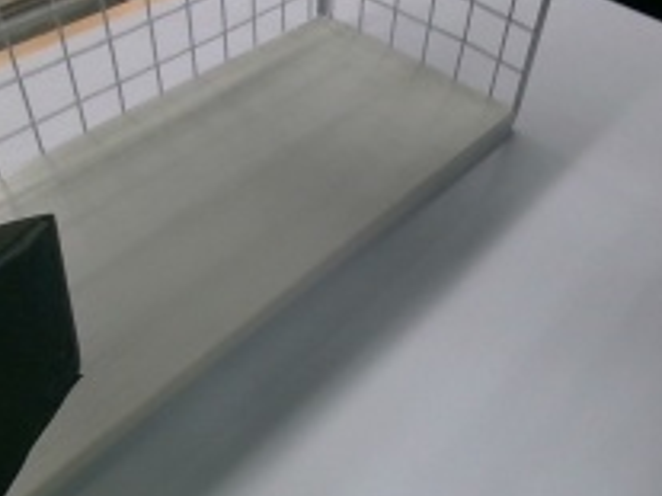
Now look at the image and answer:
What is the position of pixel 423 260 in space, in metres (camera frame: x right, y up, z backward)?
(0.045, -0.006, -0.341)

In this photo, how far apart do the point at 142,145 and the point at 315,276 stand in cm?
12.3

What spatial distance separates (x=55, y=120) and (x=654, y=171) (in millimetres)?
341

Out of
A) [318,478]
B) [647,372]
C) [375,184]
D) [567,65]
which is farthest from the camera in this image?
[567,65]

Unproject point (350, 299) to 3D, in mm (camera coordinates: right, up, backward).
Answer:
(9, -24, -321)

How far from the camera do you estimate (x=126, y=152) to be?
0.36 metres

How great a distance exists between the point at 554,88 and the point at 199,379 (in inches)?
11.95

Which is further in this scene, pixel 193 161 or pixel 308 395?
pixel 193 161

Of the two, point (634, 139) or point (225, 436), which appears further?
point (634, 139)

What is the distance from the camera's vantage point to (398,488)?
0.26m

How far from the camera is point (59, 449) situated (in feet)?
0.80

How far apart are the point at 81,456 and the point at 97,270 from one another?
8.8 cm

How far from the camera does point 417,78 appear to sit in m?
0.42

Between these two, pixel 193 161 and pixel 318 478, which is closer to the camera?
pixel 318 478

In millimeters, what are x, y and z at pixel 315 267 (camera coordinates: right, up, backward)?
(-7, -9, -312)

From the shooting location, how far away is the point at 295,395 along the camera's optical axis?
28.5 cm

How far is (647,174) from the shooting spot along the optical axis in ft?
1.30

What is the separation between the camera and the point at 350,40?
0.45m

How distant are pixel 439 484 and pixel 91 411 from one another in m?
0.13

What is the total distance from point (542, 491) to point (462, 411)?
1.70 inches

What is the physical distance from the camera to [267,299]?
0.30 meters

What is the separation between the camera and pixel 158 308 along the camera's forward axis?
29.1 cm

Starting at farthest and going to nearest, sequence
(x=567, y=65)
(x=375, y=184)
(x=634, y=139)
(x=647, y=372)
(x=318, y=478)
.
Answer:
(x=567, y=65) > (x=634, y=139) > (x=375, y=184) > (x=647, y=372) > (x=318, y=478)
